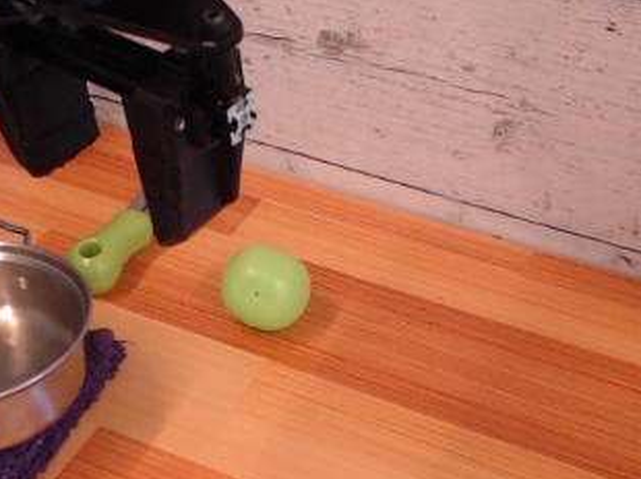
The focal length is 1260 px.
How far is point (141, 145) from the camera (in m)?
0.302
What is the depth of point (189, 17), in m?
0.281
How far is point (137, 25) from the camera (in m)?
0.282
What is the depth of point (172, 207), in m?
0.312
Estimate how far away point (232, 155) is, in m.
0.322
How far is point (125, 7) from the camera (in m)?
0.287
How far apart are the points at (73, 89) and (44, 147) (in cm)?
1.8
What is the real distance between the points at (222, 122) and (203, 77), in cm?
1.2
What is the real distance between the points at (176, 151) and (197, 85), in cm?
1.6
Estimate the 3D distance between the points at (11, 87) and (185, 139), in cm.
6.6
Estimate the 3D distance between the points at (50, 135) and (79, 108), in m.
0.012
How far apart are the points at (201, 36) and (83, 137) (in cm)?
9.7
